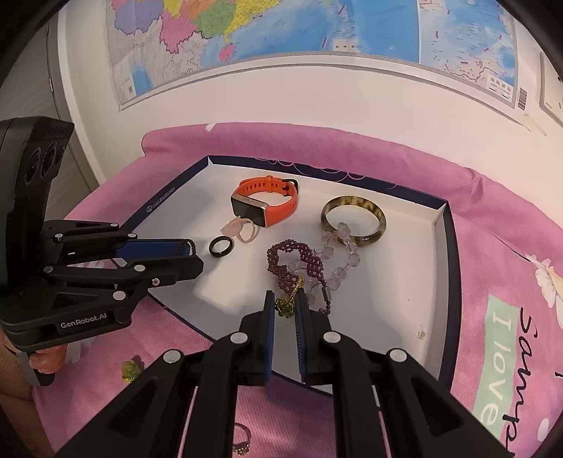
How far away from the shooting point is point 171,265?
131 millimetres

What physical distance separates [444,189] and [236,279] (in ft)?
0.863

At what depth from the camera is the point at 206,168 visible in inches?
10.66

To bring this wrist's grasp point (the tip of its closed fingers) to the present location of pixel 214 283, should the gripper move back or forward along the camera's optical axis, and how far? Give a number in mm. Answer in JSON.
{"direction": "forward", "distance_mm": 36}

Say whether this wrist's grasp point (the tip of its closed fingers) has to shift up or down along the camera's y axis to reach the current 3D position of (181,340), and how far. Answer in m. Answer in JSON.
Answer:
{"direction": "down", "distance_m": 0.034}

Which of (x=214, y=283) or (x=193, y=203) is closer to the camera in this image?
(x=214, y=283)

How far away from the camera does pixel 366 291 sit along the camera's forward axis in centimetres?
14.8

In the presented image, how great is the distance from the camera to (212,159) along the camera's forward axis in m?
0.269

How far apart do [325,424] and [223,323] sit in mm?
97

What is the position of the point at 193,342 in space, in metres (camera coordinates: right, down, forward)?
(-0.064, 0.071, 0.133)

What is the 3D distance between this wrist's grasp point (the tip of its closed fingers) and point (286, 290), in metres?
0.012

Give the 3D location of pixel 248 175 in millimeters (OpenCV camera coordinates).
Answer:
(-42, -85, 254)

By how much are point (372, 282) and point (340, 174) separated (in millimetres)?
114

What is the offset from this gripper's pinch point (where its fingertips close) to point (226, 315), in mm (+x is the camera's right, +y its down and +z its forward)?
(-42, 15, 16)

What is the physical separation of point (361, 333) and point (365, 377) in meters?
0.078

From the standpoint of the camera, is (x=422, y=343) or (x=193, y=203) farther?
(x=193, y=203)

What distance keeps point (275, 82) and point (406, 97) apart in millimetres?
182

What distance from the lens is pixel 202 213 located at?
0.740ft

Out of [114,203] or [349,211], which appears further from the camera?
[114,203]

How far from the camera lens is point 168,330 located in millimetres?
140

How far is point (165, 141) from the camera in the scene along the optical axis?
0.406 meters

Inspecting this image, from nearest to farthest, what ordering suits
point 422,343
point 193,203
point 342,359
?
point 342,359 < point 422,343 < point 193,203

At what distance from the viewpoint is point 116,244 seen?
0.414 feet

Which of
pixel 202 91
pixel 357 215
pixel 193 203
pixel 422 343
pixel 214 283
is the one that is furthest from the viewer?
pixel 202 91

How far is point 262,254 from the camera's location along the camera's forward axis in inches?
7.10

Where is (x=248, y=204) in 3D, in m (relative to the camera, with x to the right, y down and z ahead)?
(-0.031, -0.035, 0.191)

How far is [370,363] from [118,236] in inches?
6.90
